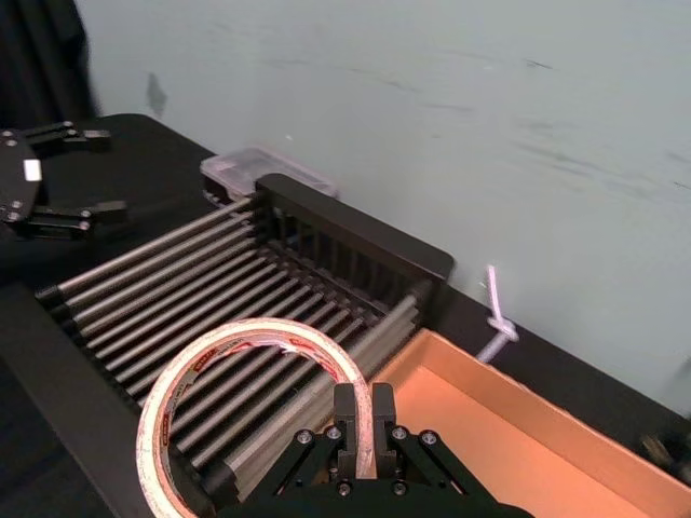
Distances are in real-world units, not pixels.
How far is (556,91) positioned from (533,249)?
13.1 cm

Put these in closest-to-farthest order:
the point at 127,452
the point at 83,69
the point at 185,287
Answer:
the point at 127,452, the point at 185,287, the point at 83,69

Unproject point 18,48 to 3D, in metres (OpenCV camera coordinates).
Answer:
(-0.583, -0.385, 0.748)

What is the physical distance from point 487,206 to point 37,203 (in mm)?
357

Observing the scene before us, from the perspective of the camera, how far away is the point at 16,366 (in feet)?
0.769

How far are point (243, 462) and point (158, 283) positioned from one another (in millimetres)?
218

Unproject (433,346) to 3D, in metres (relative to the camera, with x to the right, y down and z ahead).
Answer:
(0.068, 0.065, 0.340)

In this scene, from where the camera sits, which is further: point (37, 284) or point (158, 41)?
point (158, 41)

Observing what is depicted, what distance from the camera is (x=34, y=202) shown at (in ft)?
0.961

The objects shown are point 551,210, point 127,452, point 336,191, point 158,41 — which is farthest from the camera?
point 158,41

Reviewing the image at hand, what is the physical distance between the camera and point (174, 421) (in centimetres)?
29.4

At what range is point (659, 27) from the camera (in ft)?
0.829

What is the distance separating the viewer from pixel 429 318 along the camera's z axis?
34.0 cm

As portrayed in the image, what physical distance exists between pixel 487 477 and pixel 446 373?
0.267 ft

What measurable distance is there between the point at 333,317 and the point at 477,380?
5.23 inches

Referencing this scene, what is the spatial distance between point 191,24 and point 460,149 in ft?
1.400

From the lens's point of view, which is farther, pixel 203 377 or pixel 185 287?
pixel 185 287

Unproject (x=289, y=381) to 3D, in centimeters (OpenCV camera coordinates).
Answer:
(-4.5, 9.0, 32.8)

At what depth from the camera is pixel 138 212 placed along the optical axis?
52.0cm

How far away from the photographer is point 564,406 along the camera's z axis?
13.12 inches

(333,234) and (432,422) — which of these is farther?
(333,234)

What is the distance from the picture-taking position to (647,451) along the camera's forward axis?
11.52 inches

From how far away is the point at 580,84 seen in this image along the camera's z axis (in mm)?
291
